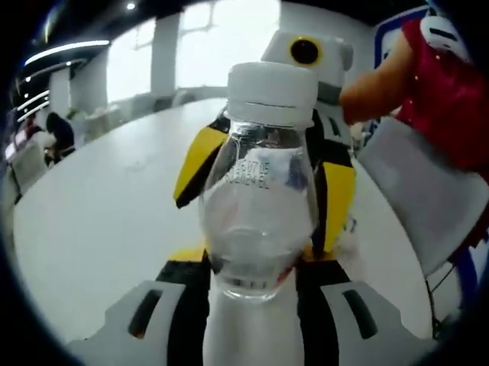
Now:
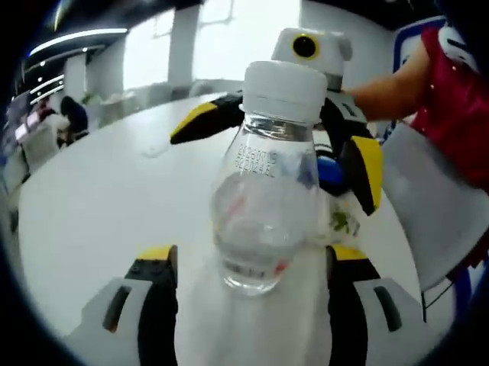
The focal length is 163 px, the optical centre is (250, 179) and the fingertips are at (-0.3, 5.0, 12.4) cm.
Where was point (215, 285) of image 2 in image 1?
[216, 298]
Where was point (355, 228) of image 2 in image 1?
[352, 225]
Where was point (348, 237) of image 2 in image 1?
[345, 234]
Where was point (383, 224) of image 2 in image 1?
[380, 216]
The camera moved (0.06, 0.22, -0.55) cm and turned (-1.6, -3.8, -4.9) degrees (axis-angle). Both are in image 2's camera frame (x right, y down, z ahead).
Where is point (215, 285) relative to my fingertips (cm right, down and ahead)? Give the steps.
Match in image 1: (216, 298)
Lens distortion: too large to triangulate
Depth ≈ 13.5 cm
Right of the camera ≈ -3.6 cm
Down from the camera ≈ 10.7 cm
From the fingertips = (right, down, depth) - fingertips = (-3.6, 10.7, 13.5) - (-0.3, 5.0, 12.4) = (-3.3, 5.7, 1.1) cm
Is that point where the fingertips would close? no
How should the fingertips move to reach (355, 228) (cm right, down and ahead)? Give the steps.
Match in image 1: (352, 225)
Lens distortion: too large to triangulate
Depth ≈ 14.7 cm
Right of the camera ≈ 11.6 cm
Down from the camera ≈ 5.4 cm
From the fingertips = (right, down, depth) - fingertips = (11.6, 5.4, 14.7) - (-0.3, 5.0, 12.4) = (11.9, 0.4, 2.3) cm
Is that point where the fingertips would close? no
